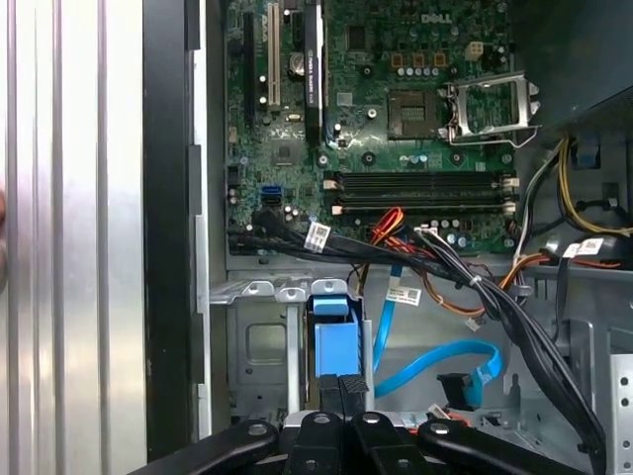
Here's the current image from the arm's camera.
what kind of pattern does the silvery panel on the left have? long straight vertical ridges
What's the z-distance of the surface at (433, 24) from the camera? approximately 0.336 m
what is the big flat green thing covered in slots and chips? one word motherboard
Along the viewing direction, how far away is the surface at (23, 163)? approximately 0.345 m
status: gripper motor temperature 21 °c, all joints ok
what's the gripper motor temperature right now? the gripper motor is at 21 °c.
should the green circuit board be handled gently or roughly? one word gently
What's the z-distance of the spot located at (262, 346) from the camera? approximately 0.340 m
